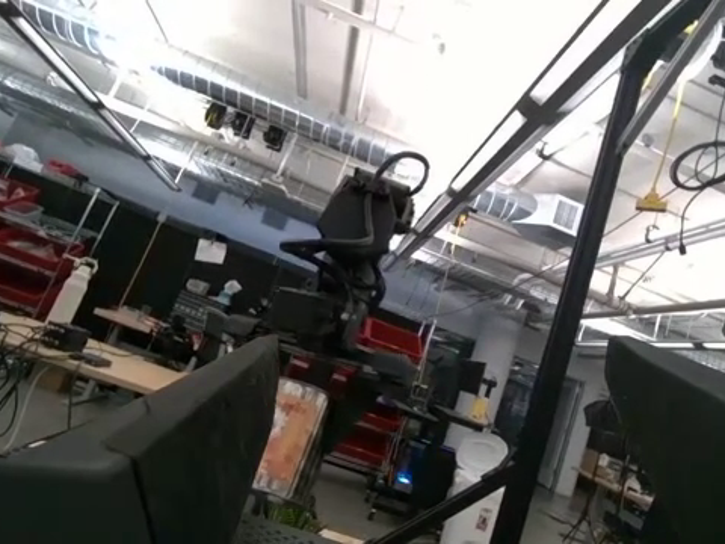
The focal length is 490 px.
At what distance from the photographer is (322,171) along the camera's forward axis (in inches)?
176.30

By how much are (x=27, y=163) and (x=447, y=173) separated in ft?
10.751

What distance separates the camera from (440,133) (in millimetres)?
3489

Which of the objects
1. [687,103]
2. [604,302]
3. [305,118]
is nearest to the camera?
[687,103]

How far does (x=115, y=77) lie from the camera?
4266mm

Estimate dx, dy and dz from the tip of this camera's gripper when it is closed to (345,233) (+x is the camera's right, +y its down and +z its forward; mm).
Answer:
(-33, -52, 297)

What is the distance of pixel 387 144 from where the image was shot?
3658 millimetres

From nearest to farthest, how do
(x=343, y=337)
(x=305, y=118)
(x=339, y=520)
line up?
1. (x=343, y=337)
2. (x=339, y=520)
3. (x=305, y=118)

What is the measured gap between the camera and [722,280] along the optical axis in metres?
3.600

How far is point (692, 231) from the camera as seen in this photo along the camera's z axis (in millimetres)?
2931

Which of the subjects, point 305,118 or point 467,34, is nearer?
point 467,34

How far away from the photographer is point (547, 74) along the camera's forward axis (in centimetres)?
207.2

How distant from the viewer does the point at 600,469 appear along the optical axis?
13.145 feet

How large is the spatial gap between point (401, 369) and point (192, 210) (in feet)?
15.955

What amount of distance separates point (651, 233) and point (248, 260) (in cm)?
330.1

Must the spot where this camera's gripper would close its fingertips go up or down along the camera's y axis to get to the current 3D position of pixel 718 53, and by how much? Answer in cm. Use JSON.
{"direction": "up", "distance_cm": 93.6}

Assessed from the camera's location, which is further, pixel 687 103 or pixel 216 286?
pixel 216 286

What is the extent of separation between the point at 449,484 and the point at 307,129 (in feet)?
9.454

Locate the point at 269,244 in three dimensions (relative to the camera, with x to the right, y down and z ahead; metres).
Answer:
(-0.906, -0.274, 4.934)

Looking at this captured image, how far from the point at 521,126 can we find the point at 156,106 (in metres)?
3.413

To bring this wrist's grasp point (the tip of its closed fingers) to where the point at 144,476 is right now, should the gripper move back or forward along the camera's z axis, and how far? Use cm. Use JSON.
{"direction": "back", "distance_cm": 4.7}

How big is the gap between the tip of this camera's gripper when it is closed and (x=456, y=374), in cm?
420.2

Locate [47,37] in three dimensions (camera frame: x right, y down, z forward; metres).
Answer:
(-2.287, -1.713, 3.759)

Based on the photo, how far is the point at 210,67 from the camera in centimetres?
356.5

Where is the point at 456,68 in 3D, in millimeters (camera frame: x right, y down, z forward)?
(563, -1206, 2871)

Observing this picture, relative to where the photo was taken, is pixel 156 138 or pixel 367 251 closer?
pixel 367 251

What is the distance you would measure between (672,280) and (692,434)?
4.626 m
